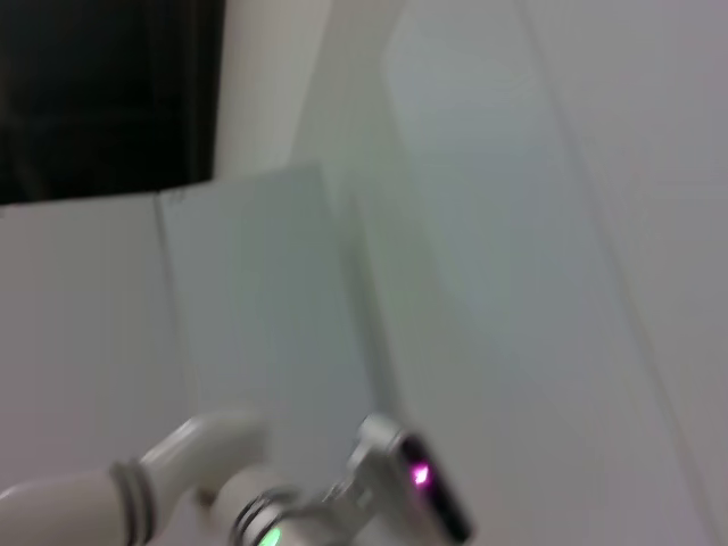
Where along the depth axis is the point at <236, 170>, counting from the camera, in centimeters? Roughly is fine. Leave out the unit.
227

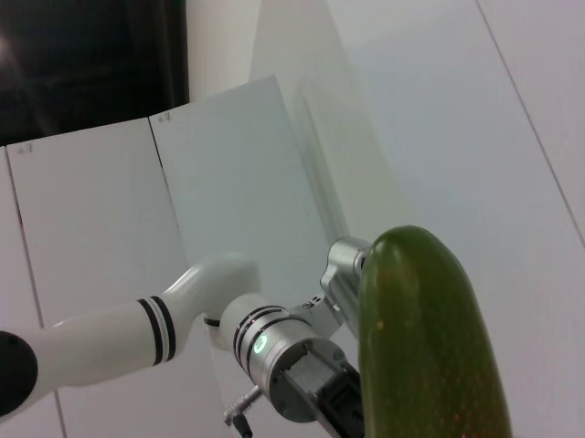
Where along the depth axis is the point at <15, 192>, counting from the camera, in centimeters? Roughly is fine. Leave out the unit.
131

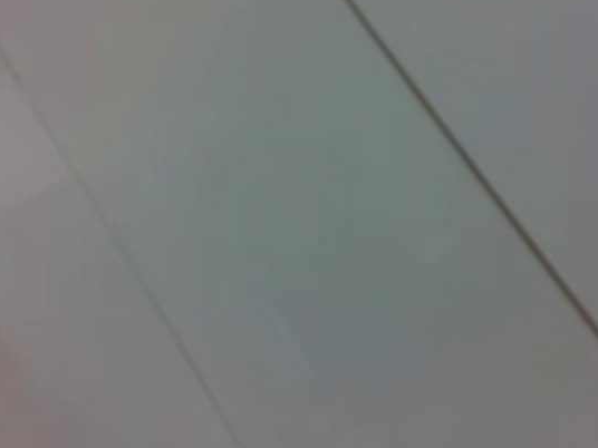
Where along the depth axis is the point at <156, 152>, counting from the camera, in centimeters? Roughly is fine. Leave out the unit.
59

